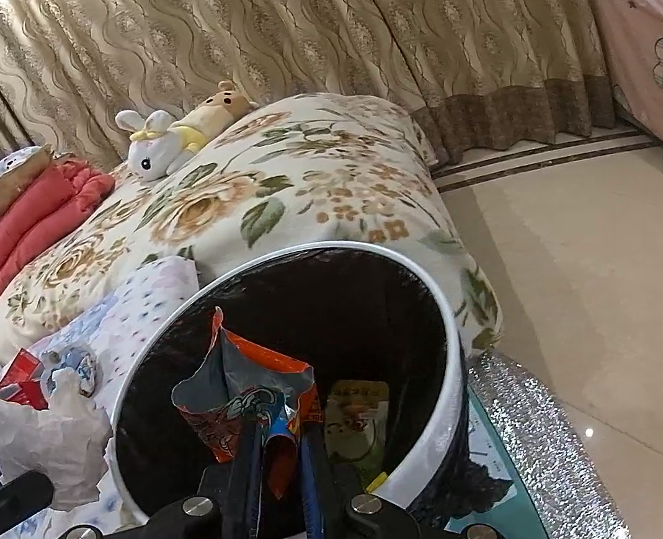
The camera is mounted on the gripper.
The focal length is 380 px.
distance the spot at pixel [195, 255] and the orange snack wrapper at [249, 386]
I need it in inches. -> 15.1 in
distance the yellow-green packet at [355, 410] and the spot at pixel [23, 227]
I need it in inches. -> 39.6 in
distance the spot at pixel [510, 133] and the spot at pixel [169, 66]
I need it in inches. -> 53.6 in
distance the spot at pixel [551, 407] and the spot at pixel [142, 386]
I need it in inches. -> 17.7 in
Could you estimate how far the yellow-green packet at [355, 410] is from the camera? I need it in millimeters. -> 299 mm
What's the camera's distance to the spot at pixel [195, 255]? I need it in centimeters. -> 46.6 cm
